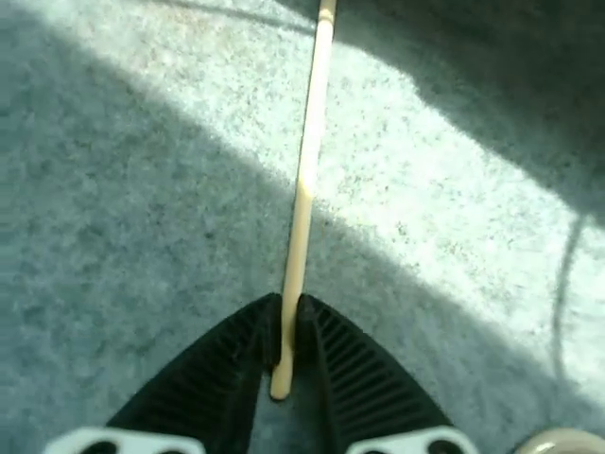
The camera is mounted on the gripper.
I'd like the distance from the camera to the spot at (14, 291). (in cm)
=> 12.7 cm
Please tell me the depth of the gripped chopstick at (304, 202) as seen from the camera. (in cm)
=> 14.0 cm
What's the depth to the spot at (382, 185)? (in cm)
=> 14.5 cm
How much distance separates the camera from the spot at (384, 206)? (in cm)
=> 14.3 cm
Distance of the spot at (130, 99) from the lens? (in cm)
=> 14.5 cm
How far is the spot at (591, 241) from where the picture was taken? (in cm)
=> 14.5 cm
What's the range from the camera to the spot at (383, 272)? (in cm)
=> 13.8 cm
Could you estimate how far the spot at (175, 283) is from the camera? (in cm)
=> 13.1 cm
